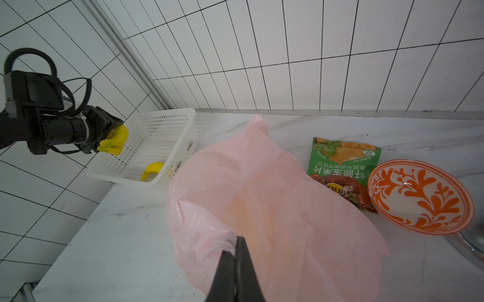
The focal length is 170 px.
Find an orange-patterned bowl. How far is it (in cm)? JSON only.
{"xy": [421, 196], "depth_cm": 28.1}
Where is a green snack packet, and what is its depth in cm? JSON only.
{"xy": [342, 167], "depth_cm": 34.5}
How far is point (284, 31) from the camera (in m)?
0.401
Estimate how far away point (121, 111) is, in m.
0.680
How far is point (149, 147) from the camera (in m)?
0.685
